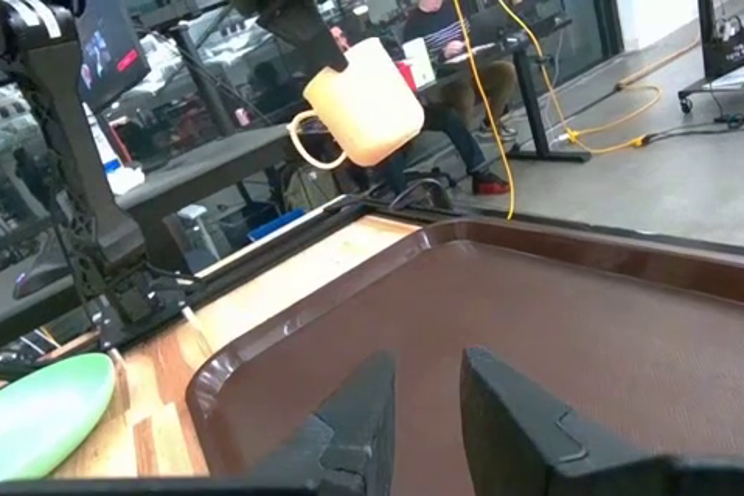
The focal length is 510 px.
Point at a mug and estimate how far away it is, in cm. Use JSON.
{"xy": [361, 98], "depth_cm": 44.2}
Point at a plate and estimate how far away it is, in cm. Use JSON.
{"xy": [10, 440], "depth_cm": 55.4}
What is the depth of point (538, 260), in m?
0.473
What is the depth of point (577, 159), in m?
3.100
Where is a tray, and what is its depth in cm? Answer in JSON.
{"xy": [696, 347], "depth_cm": 30.7}
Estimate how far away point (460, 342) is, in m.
0.406
